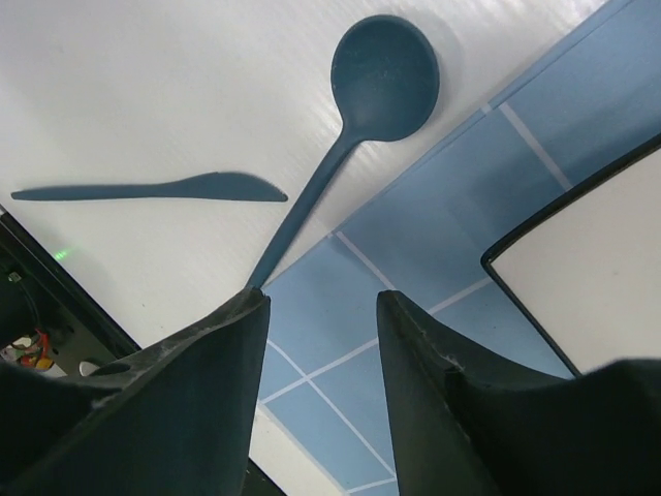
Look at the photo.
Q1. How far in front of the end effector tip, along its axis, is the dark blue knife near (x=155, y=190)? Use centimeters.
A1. 7.8 centimeters

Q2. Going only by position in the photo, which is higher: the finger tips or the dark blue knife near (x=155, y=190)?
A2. The dark blue knife near (x=155, y=190)

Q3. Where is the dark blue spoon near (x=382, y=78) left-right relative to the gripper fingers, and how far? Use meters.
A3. Right 0.022 meters

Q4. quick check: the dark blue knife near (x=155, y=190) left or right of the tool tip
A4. Left

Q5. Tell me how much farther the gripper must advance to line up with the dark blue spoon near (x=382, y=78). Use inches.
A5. 2.4 inches

